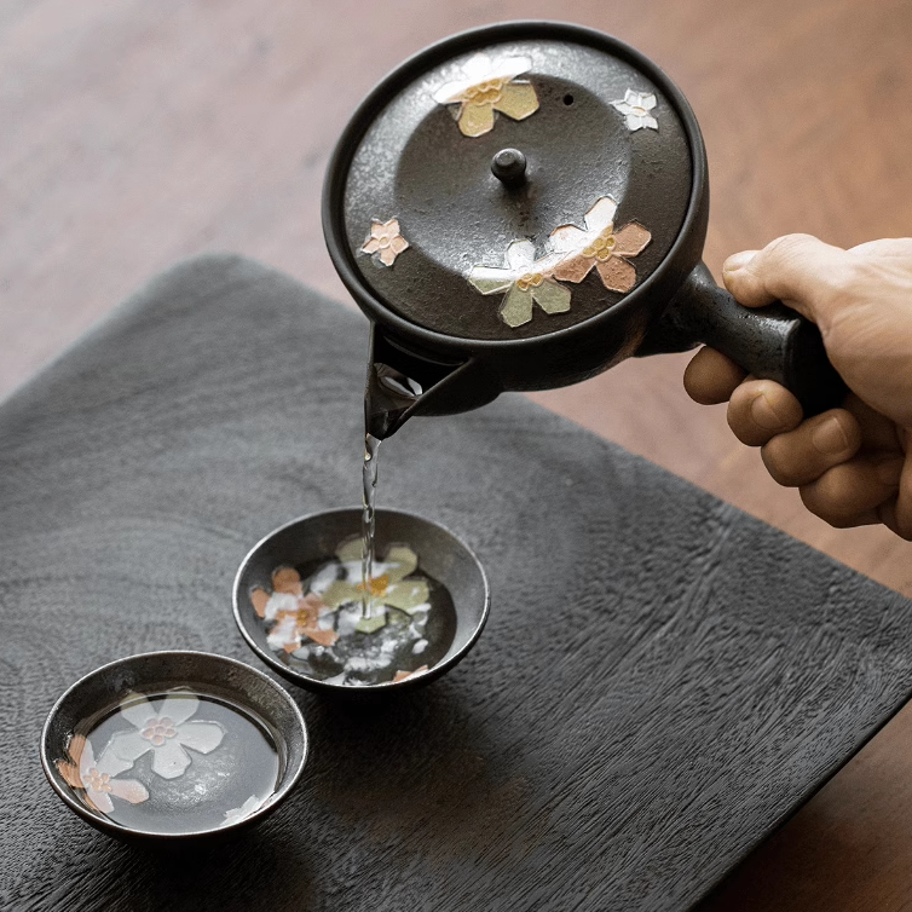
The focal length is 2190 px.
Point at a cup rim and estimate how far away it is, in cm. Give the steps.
Location: (192, 833)
Endpoints: (42, 758), (309, 746)
Apparent span = √((309 − 42)² + (758 − 746)²) = 267 px
True span ≈ 8.5 cm
Distance = focal length × true span / apparent span = 2190 × 8.5 / 267 = 69.7 cm
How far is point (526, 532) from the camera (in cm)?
85.7
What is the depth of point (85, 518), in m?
0.847
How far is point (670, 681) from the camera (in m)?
0.797
